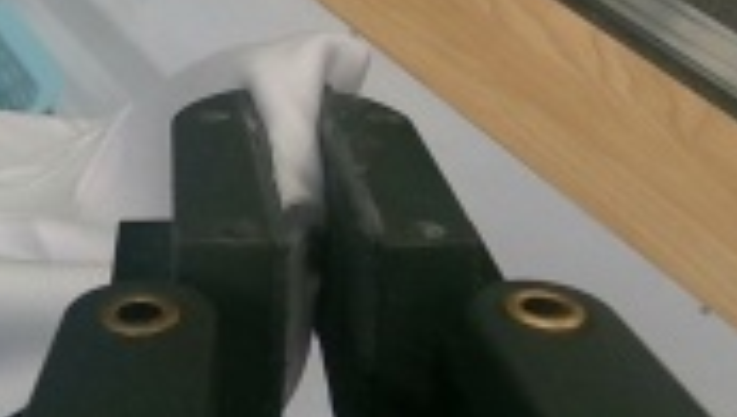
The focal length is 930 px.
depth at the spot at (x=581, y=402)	6.6cm
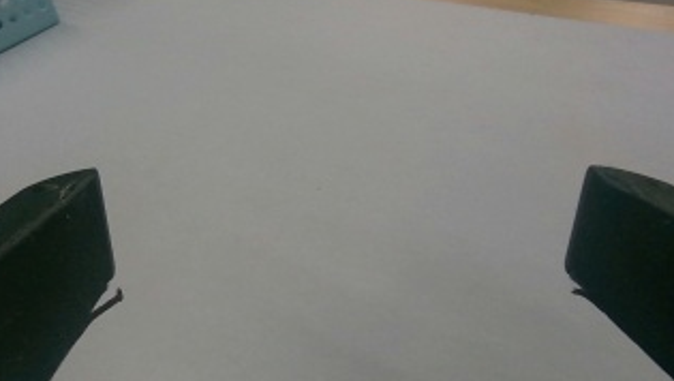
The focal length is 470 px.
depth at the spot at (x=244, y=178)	26.5cm
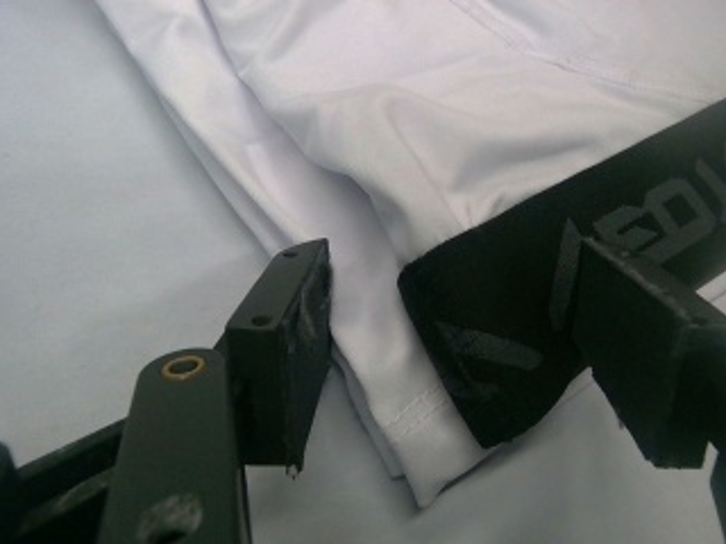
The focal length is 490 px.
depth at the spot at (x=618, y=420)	10.3cm
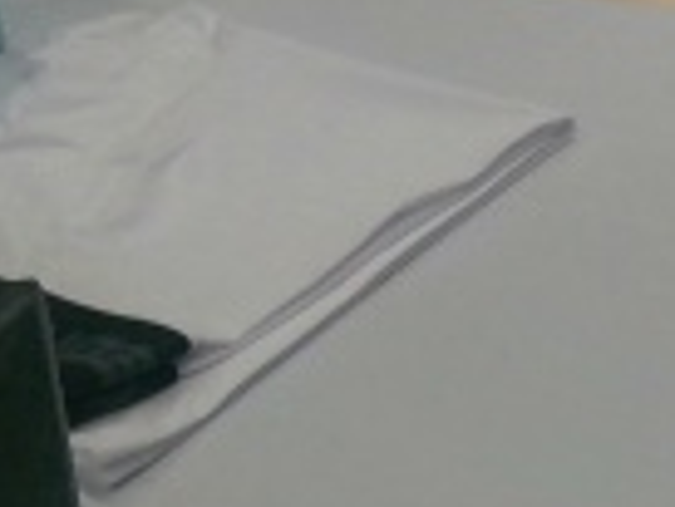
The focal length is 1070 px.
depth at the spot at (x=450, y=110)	42.9cm
